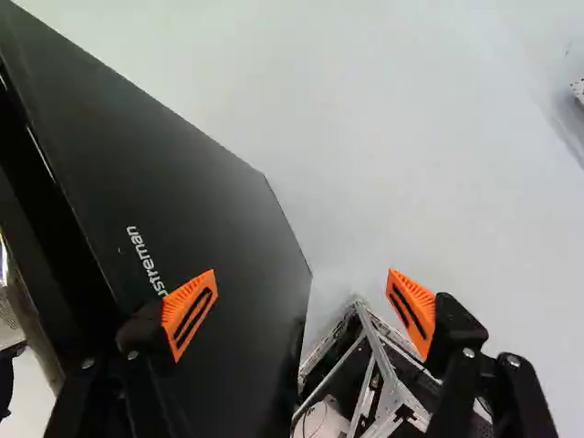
(1) Checking: how far is the surface at 480,101 from the surface at 506,118? No need to be exact. Answer in a sentence.
Solution: A string stretched from the surface at 480,101 to the surface at 506,118 would measure 120 mm.
(2) What depth would a depth sensor at the camera report for the surface at 527,20? No need to be exact. Answer in a sentence.
Solution: The surface at 527,20 has a depth from the camera of 798 mm.
(3) In this photo, does the surface at 506,118 lie less than 2000 mm from the point the shot was taken from? (Y/N)
Solution: Y.
(4) Which one's further back, the surface at 480,101 or the surface at 434,327? Answer in a sentence.
Solution: In terms of distance to the camera, between the surface at 480,101 and the surface at 434,327 the larger belongs to the surface at 480,101.
(5) What's the camera's distance to the surface at 488,136? No need to be exact. Answer in a sentence.
Solution: The range from the camera to the surface at 488,136 is 815 mm.
